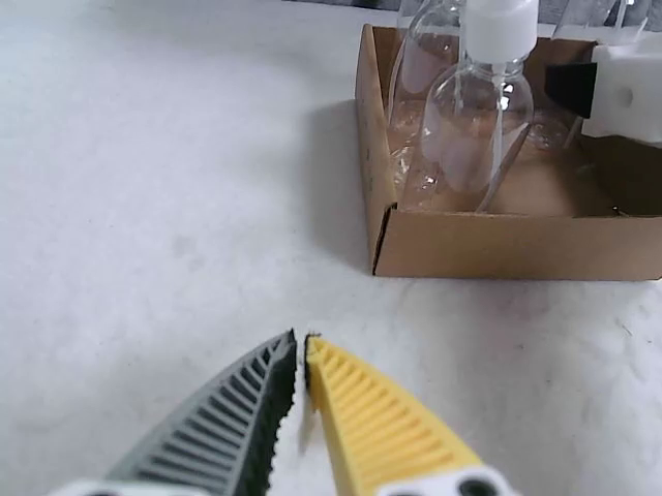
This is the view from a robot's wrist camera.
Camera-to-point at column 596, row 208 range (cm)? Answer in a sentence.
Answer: Measured from the camera, the point at column 596, row 208 is 32.2 centimetres away.
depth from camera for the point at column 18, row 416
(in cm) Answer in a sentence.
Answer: The point at column 18, row 416 sits 21.0 centimetres from the camera.
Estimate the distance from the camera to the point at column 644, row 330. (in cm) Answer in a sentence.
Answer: Measured from the camera, the point at column 644, row 330 is 25.0 centimetres away.
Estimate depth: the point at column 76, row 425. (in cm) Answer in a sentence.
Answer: Seen from the camera, the point at column 76, row 425 lies at a depth of 21.1 centimetres.
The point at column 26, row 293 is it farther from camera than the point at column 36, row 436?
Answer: yes
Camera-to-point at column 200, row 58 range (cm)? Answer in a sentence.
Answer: Judging by eye, the point at column 200, row 58 is 39.0 centimetres from the camera.
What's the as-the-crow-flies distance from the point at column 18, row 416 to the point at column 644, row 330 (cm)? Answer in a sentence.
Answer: The actual distance between the point at column 18, row 416 and the point at column 644, row 330 is close to 31.3 centimetres.
